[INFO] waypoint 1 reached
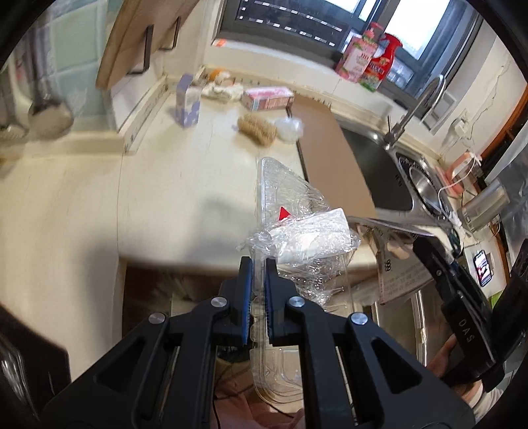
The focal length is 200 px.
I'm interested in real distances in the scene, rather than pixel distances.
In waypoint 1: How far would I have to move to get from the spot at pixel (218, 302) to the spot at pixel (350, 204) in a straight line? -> 41.6 cm.
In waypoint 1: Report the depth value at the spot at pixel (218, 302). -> 7.6 cm.
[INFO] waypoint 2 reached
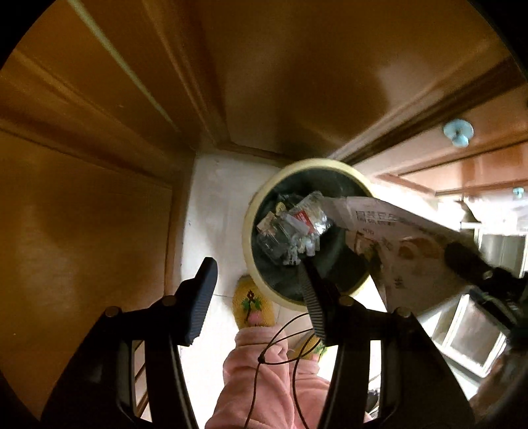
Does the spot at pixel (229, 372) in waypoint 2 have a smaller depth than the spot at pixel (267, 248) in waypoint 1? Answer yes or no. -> No.
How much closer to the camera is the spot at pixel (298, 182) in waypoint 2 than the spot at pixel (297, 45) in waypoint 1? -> 20.1 cm.
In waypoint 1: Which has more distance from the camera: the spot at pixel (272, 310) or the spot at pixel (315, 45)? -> The spot at pixel (315, 45).
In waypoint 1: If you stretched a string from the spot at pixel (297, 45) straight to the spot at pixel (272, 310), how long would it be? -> 97.4 cm.
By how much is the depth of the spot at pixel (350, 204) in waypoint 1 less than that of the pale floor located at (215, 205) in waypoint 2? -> 20.5 cm.
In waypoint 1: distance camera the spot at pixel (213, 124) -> 45.7 cm.
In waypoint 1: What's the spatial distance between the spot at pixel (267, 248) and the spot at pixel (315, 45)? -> 95.9 cm.
